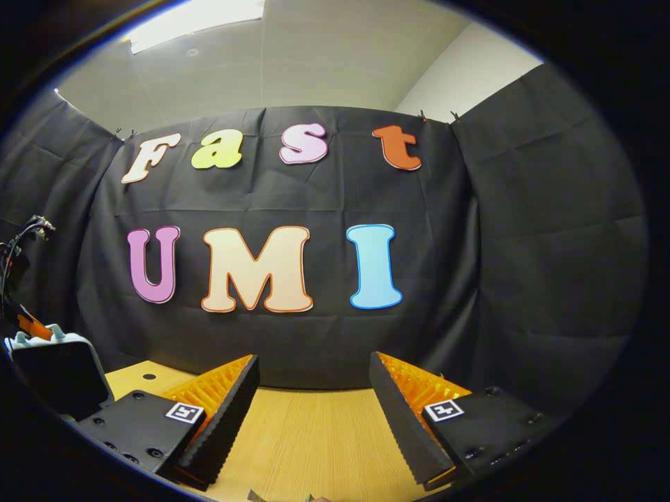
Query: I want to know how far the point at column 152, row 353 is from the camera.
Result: about 56.1 centimeters
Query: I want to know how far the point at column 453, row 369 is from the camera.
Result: about 75.1 centimeters
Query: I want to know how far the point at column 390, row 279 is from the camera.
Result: about 73.0 centimeters
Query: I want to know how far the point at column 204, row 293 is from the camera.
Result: about 62.6 centimeters
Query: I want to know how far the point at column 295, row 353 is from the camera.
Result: about 64.2 centimeters
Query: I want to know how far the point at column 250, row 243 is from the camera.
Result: about 68.7 centimeters
